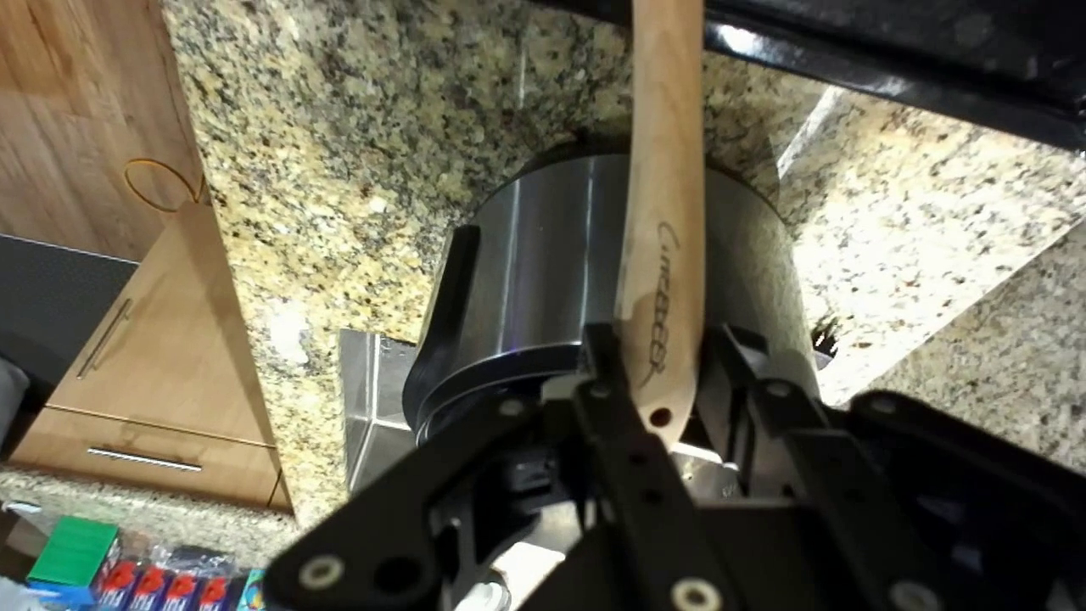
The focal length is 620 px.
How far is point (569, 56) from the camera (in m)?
0.365
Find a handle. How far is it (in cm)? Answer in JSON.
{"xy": [662, 272], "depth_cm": 15.9}
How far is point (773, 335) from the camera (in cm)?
31.2
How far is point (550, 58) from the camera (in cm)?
36.7
